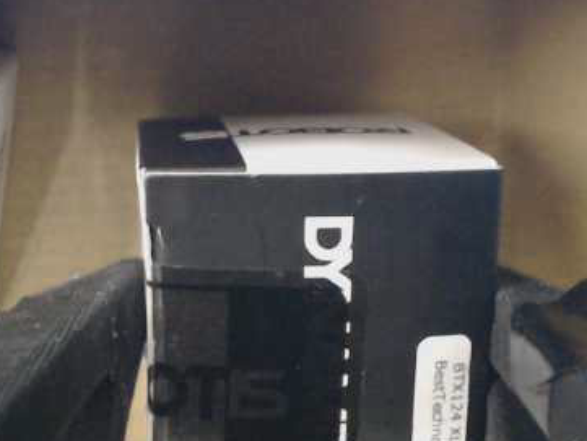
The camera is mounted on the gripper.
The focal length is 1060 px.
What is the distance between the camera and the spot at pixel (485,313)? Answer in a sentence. In camera coordinates, the spot at pixel (485,313) has a depth of 13.3cm.
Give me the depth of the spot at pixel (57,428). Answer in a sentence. Looking through the camera, the spot at pixel (57,428) is about 11.4cm away.
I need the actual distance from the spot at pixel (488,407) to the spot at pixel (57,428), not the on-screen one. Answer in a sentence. The estimated distance from the spot at pixel (57,428) to the spot at pixel (488,407) is 5.5cm.
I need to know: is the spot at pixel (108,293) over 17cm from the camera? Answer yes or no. No
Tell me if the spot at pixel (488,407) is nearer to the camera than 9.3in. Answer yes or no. Yes
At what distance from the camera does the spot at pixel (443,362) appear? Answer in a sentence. The z-distance from the camera to the spot at pixel (443,362) is 14.0cm.
